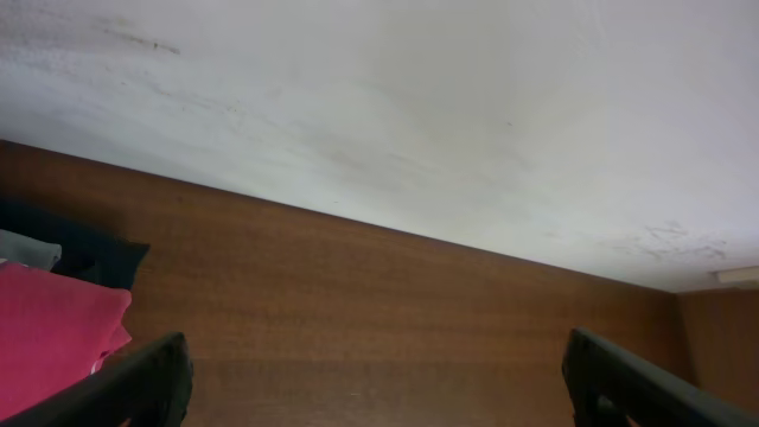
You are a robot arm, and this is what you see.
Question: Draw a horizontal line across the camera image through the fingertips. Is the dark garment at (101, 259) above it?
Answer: yes

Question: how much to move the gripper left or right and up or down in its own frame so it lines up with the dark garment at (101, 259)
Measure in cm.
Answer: left: 19.5cm, then down: 7.3cm

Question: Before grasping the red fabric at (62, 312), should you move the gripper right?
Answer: no

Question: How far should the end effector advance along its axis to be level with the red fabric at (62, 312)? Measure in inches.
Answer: 2.4in

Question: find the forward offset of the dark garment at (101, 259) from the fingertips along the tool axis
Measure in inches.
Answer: 6.1in

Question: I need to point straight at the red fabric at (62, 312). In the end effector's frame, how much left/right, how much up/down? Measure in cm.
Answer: left: 13.9cm, then down: 4.0cm

